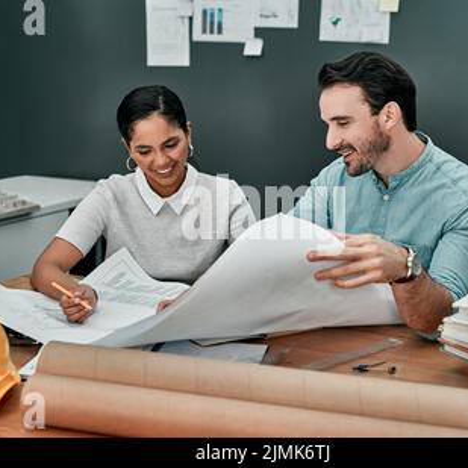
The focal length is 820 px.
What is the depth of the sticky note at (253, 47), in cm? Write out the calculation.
Edges: (243, 47), (263, 47)
True size ≈ 6.7 cm
Size in pixels = 263 - 243 = 20 px
Depth = focal length × true size / size in pixels = 820 × 6.7 / 20 = 274.7 cm
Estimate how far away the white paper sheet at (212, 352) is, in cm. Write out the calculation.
Edges: (158, 347), (265, 353)
True size ≈ 17.2 cm
Size in pixels = √((265 - 158)² + (353 - 347)²) = 107 px
Depth = focal length × true size / size in pixels = 820 × 17.2 / 107 = 131.8 cm
